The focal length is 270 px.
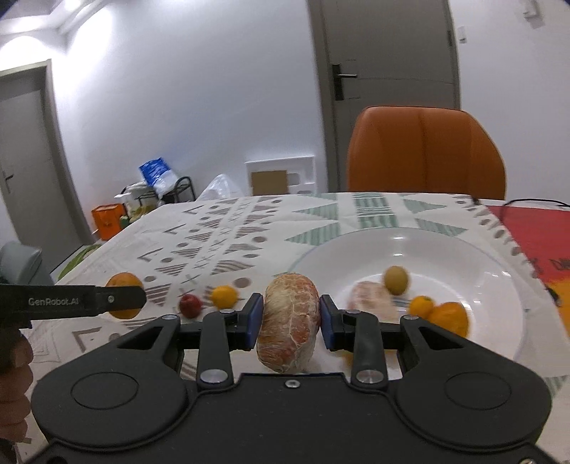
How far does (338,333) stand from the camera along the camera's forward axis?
92 millimetres

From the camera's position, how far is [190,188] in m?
1.884

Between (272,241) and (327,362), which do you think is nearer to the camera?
(327,362)

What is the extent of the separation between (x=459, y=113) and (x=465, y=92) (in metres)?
0.902

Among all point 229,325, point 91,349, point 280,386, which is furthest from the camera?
point 91,349

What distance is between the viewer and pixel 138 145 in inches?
71.66

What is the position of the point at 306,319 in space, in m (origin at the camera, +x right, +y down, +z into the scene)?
(0.006, 0.038, 0.118)

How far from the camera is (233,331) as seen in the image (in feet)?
0.297

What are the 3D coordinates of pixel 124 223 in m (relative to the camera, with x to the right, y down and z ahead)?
(-1.461, -0.108, 1.980)

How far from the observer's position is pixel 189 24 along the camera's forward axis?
4.263ft

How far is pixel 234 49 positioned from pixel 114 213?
171.4 centimetres

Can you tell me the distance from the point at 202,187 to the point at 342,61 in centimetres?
131.4

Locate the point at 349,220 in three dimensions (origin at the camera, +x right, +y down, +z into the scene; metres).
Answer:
(0.082, -0.022, 0.378)

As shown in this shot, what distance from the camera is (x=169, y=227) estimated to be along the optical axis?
0.453 metres

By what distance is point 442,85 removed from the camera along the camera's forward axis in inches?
48.86

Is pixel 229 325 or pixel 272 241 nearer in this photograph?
pixel 229 325

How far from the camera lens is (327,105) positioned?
1.469 meters

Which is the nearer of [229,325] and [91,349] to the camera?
[229,325]

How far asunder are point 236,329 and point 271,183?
167.7cm

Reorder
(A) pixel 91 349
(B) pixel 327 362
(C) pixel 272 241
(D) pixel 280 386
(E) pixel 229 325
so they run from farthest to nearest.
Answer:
(C) pixel 272 241
(A) pixel 91 349
(B) pixel 327 362
(E) pixel 229 325
(D) pixel 280 386

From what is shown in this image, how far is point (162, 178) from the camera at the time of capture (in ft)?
5.715

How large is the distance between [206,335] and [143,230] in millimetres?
470

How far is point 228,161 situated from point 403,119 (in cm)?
135.9
